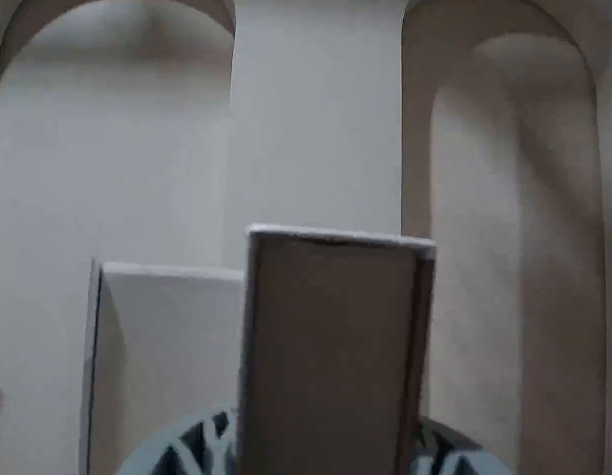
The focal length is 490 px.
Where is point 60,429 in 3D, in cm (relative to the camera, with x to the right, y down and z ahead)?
(-73.3, 56.4, 137.0)

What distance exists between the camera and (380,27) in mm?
1451

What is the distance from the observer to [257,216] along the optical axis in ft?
4.403

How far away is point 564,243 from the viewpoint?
5.276ft

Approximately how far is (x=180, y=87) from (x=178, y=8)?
28.5cm

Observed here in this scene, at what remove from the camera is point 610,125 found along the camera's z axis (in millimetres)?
1605

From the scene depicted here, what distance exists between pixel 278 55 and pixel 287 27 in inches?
3.76

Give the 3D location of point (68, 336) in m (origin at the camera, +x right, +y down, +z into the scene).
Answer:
(-0.710, 0.291, 1.415)

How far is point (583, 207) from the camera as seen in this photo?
5.363 ft

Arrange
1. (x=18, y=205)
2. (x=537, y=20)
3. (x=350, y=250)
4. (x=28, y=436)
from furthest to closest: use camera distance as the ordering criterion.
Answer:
(x=537, y=20), (x=18, y=205), (x=28, y=436), (x=350, y=250)

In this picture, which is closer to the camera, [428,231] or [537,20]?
[428,231]

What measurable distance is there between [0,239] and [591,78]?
2.092 meters

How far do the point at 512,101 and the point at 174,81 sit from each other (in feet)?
3.756

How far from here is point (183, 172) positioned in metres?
1.519

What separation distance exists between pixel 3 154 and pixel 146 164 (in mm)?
458

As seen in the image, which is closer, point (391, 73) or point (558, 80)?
point (391, 73)

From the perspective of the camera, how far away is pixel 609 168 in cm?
159.7

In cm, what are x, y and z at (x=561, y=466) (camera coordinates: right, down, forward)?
(85.1, 75.8, 149.2)

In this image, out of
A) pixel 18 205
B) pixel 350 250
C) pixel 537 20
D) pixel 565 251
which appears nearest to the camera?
pixel 350 250

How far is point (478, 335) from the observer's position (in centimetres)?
153.5

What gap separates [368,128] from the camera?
1400mm

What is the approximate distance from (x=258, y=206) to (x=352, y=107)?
0.395 metres
